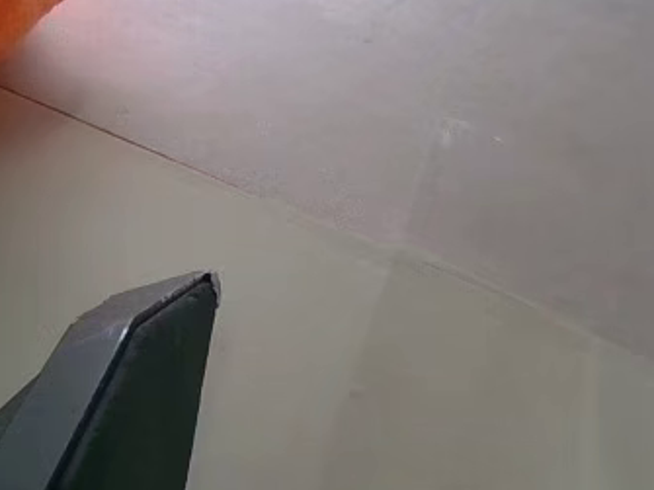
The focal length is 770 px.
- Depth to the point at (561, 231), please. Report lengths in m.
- 0.195 metres
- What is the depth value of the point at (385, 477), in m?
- 0.132 metres
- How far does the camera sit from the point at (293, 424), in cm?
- 13.5 centimetres
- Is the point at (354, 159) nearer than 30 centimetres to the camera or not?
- yep
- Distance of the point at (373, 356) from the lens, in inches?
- 5.9 inches
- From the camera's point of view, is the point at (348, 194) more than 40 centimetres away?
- nope
